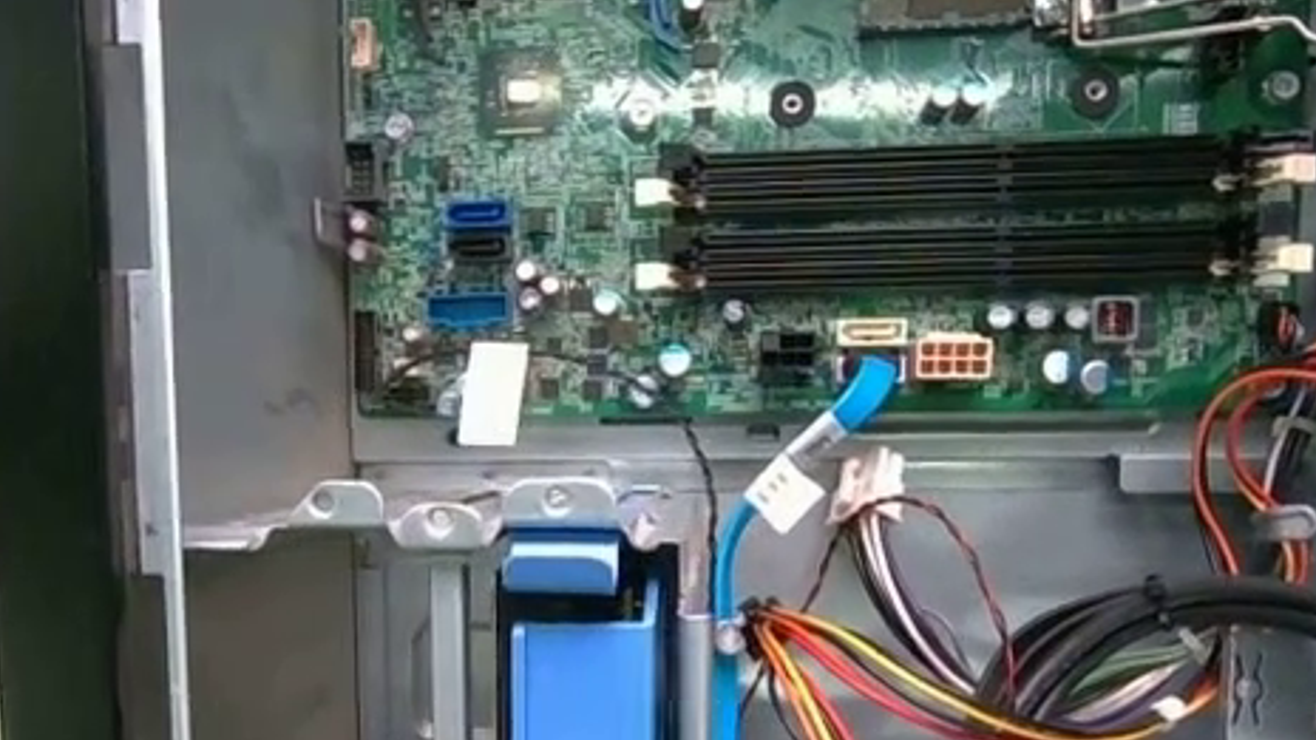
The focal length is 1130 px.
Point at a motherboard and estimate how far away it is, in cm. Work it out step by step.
Pixel: (724, 120)
Edges: (350, 130), (1300, 130)
Apparent span = 1300 - 350 = 950 px
Real span ≈ 24.2 cm
Distance = focal length · real span / apparent span = 1130 · 24.2 / 950 = 28.8 cm
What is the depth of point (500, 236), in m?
0.297
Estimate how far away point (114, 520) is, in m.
0.164
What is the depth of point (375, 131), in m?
0.308
